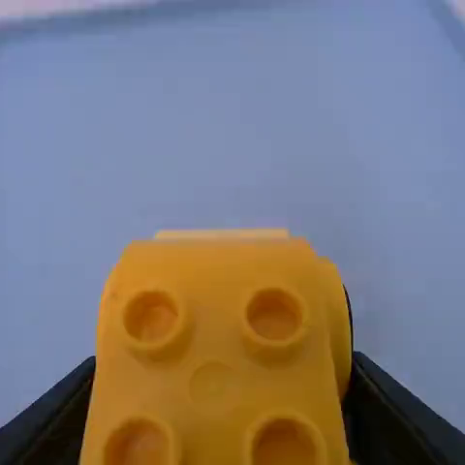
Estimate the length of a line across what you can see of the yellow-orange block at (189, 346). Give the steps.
Physical span ≈ 5.1 cm
Endpoints: (96, 346), (352, 346)
Apparent span = 352 - 96 = 256 px
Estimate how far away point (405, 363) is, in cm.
14.4
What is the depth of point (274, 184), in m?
0.171
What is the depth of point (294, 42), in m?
0.207
